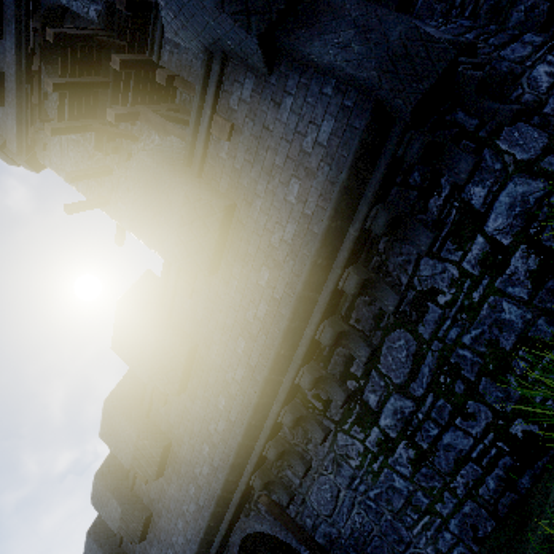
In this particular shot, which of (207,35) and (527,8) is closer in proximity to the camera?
(207,35)

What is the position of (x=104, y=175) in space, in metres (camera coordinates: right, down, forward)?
(-6.01, -3.48, 17.59)

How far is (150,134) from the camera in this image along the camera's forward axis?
16030 mm

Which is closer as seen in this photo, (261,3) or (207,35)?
(261,3)

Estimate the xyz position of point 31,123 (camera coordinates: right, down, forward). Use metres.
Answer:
(-8.93, -5.54, 18.36)

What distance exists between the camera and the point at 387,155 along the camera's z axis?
6.18m

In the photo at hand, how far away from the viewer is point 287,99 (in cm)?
672

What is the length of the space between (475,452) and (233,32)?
644 centimetres

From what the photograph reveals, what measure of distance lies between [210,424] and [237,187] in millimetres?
4884

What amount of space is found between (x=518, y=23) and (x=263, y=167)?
14.3 feet

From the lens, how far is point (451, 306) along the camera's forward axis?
6.70 metres

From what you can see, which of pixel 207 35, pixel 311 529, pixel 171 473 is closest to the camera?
pixel 207 35

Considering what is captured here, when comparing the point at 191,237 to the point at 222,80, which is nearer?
the point at 222,80

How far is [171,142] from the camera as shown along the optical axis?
29.2 ft

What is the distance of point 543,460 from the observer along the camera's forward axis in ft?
21.5

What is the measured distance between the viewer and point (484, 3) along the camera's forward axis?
314 inches

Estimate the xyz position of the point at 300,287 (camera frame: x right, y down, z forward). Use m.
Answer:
(0.33, 0.16, 7.44)

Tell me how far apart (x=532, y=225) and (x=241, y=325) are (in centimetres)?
462

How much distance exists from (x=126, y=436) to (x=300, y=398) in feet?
15.2

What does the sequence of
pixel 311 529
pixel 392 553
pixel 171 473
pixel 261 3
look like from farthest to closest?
pixel 171 473 → pixel 311 529 → pixel 392 553 → pixel 261 3

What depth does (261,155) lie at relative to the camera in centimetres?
724

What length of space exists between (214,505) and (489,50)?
9.68 metres

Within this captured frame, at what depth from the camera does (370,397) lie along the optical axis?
7947mm
